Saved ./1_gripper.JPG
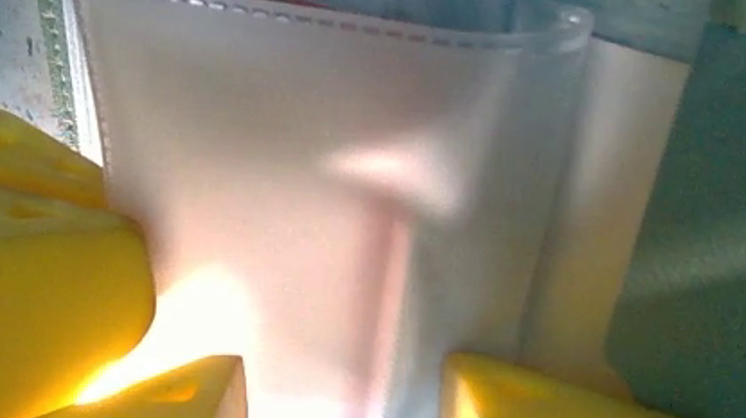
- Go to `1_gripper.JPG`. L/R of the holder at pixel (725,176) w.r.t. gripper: right
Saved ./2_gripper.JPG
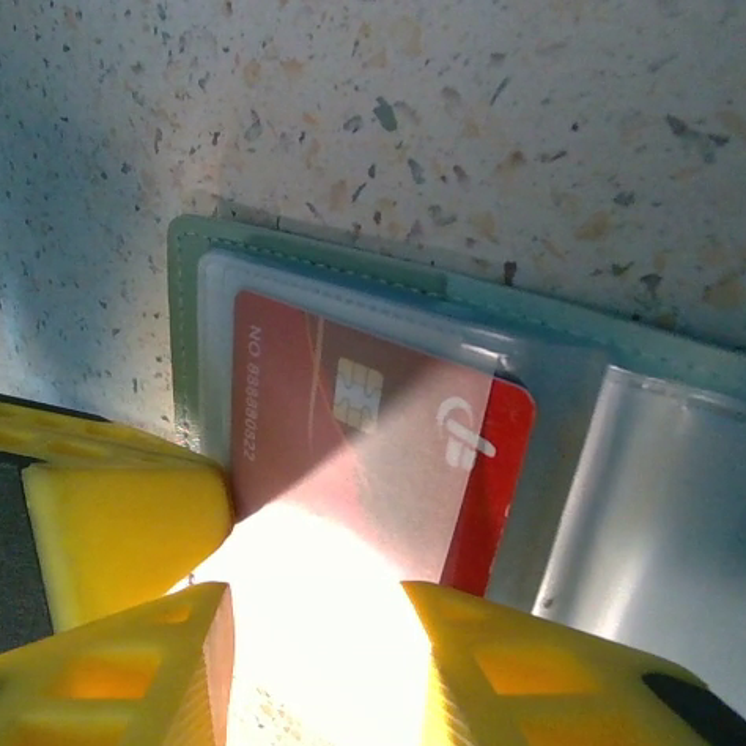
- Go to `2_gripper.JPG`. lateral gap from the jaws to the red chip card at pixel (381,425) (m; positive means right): 0.010
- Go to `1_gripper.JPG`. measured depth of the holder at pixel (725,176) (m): 0.063
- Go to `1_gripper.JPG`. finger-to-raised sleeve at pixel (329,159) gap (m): 0.033
